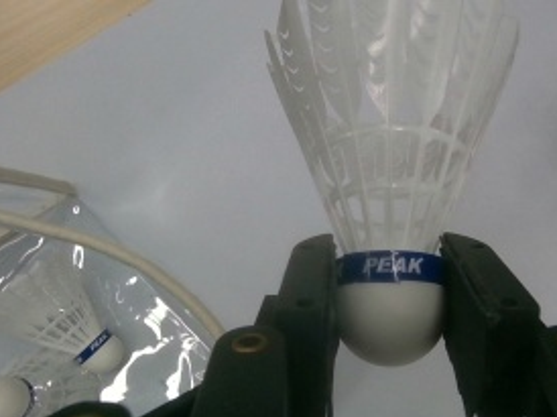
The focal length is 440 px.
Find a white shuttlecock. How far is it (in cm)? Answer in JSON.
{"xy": [41, 310], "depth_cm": 29.1}
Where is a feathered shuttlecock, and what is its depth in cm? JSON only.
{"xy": [41, 383], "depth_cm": 27.2}
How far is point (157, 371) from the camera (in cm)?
30.7
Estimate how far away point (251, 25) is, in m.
0.393
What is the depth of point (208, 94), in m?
0.366
